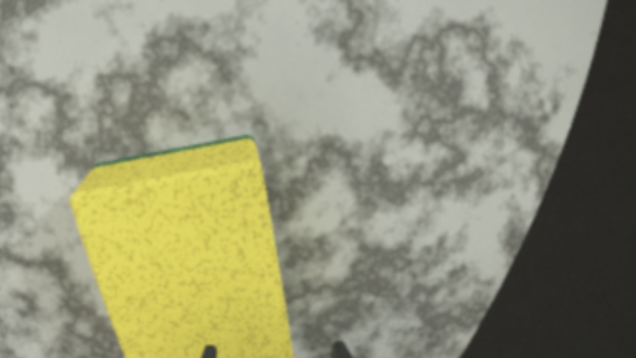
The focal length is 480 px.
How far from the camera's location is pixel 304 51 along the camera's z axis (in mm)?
194

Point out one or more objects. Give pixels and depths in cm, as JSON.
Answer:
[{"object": "sponge", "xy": [189, 268], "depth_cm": 17.5}]

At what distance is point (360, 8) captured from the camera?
0.631 ft

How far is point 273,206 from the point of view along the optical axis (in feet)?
0.705

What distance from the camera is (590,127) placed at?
61.9cm
